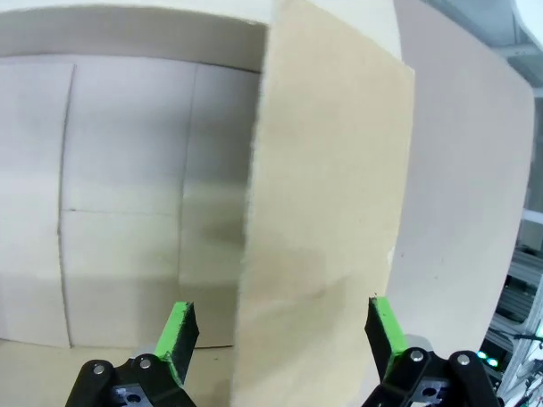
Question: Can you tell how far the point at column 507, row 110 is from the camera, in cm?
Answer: 37.8

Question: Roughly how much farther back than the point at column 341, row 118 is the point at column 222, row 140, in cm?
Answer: 11.2

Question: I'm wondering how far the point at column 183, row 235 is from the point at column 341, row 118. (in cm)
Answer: 16.6

